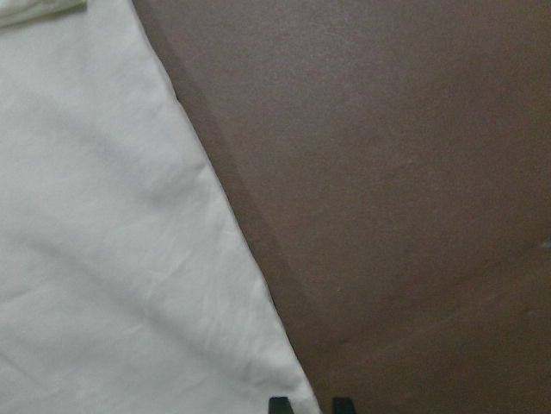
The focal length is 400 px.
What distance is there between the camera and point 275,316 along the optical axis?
0.165m

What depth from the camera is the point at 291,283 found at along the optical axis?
16.7 centimetres

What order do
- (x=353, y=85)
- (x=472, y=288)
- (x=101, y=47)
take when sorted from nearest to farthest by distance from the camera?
(x=472, y=288), (x=353, y=85), (x=101, y=47)

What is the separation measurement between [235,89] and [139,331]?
0.386 feet

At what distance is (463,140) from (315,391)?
117 millimetres

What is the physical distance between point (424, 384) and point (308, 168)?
9.6 centimetres

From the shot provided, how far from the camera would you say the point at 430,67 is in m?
0.169

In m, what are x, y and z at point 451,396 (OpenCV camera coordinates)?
(0.066, 0.071, 0.149)

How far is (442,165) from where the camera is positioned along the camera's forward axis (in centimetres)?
16.2

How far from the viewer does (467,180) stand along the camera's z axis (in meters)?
0.159

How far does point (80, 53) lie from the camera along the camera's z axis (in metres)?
0.205

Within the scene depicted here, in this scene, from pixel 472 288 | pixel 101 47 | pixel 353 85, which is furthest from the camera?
pixel 101 47

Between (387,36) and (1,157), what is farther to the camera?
(1,157)

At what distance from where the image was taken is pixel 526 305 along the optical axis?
0.487 ft

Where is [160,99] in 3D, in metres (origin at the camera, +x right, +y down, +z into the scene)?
(-0.055, -0.051, 0.190)

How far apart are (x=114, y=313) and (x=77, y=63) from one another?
127mm

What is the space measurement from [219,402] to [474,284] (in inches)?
4.44

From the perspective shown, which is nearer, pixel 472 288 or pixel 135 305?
pixel 472 288

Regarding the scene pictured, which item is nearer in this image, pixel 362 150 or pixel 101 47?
pixel 362 150

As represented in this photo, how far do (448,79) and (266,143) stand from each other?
0.267 ft

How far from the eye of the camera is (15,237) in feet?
0.641

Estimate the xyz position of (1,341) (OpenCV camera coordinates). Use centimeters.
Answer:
(-13.1, 6.5, 18.9)

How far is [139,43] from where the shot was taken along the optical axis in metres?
0.198
